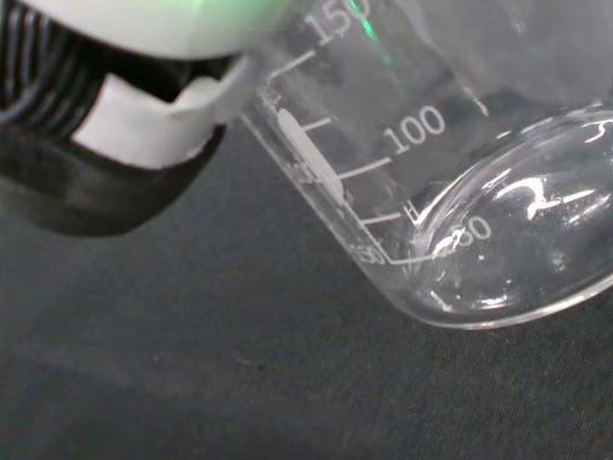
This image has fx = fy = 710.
**How far into the scene is the surface at (116, 299), counting from the camera?
(A) 151mm
(B) 270mm**
B

**I'd like to know the distance between the surface at (75, 418) and the surface at (394, 340).
(A) 30mm
(B) 56mm
(C) 106mm
(D) 199mm**
C

**Depth estimate for the surface at (74, 364), please.
(A) 56mm
(B) 250mm
(C) 118mm
(D) 26mm**
B

